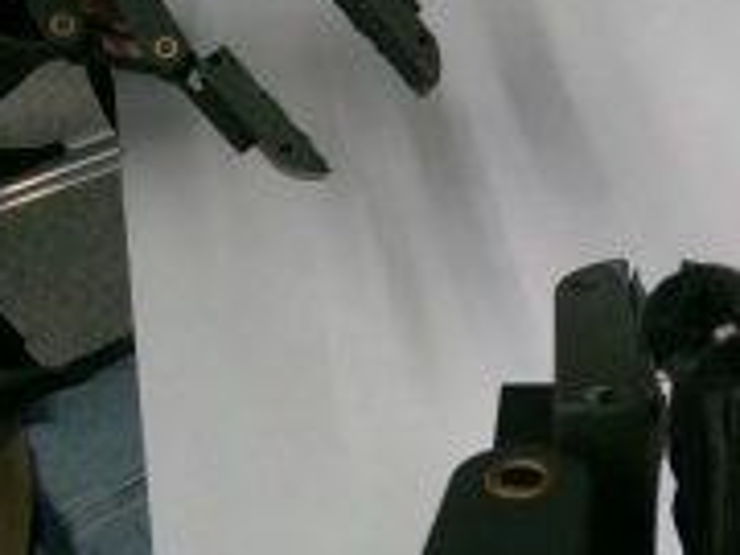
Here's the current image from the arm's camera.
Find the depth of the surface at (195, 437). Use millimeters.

Around 307 millimeters.

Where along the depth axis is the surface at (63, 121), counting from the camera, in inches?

Around 56.1 inches.

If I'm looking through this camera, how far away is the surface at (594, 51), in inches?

Around 12.9 inches.

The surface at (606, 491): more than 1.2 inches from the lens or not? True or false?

True.

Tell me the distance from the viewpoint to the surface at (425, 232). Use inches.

Around 12.4 inches.

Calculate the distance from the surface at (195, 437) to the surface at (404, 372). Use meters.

Around 0.072 meters.

